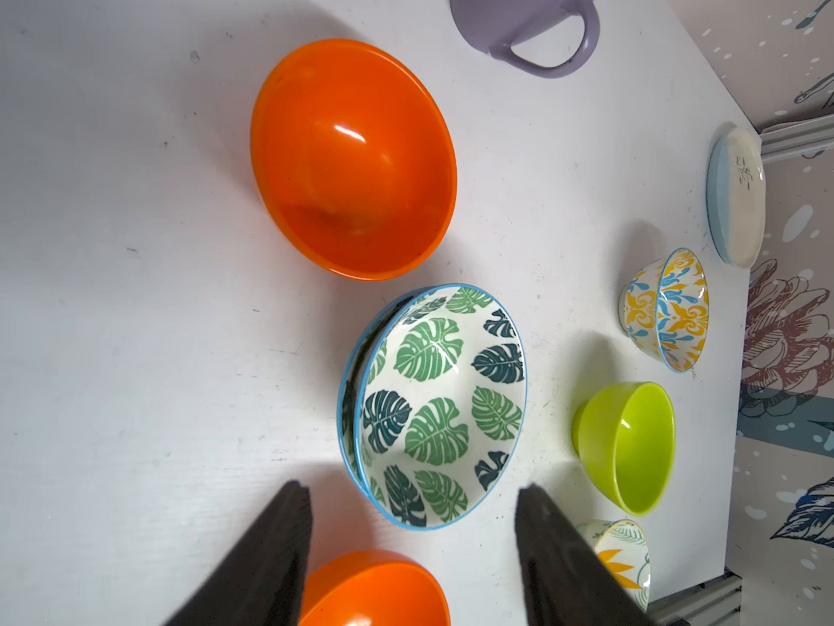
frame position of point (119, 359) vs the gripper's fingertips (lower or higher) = higher
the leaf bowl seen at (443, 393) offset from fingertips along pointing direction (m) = 0.130
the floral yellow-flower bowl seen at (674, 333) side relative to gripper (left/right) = right
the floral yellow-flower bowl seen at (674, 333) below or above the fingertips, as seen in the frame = above
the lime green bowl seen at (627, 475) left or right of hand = right
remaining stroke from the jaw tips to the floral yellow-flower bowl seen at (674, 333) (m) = 0.294
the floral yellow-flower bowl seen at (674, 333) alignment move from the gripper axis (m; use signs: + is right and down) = [0.297, 0.140]
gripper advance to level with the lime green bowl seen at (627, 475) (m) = 0.185
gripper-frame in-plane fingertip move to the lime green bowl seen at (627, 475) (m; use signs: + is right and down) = [0.209, 0.226]
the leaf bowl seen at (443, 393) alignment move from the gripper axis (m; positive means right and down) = [0.017, 0.080]
